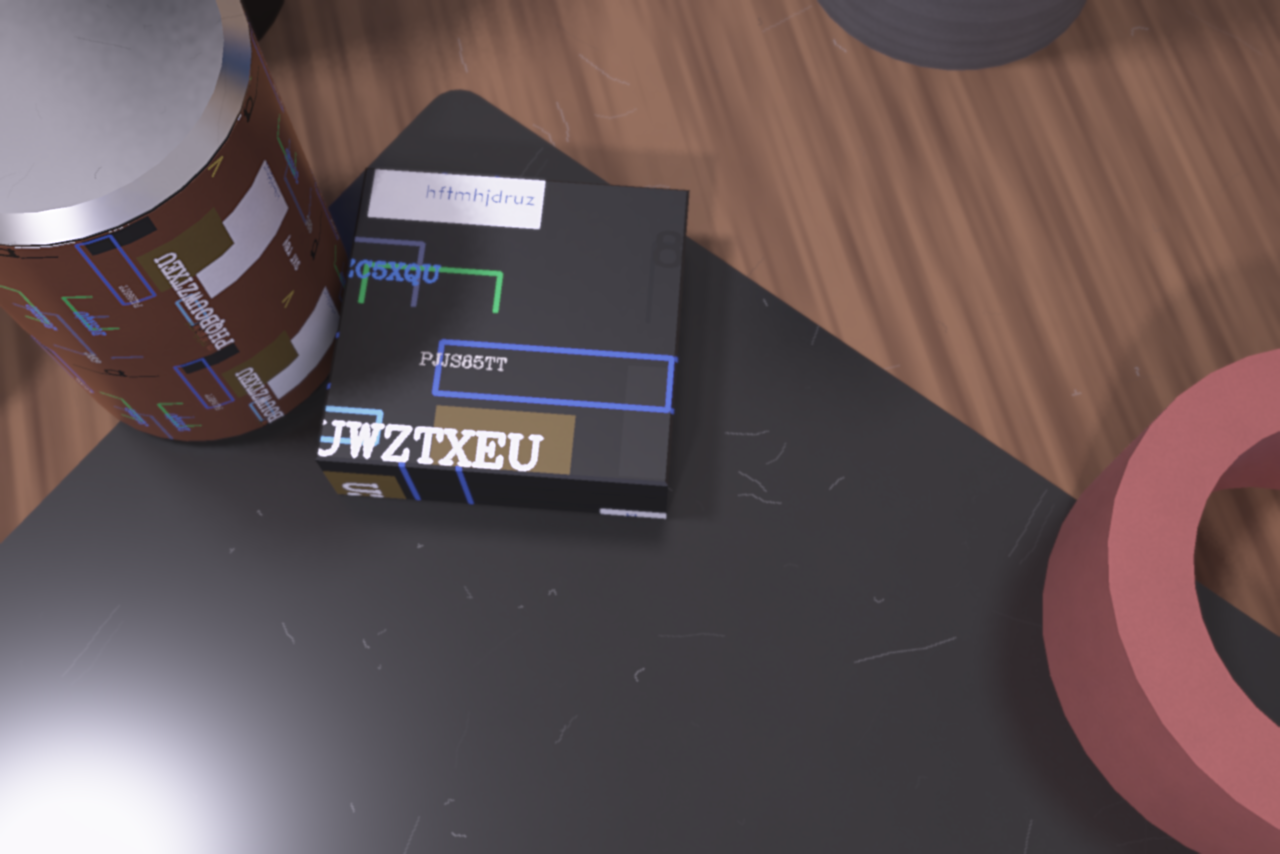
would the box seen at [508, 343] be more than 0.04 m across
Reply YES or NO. YES
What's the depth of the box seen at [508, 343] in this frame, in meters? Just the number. 0.319
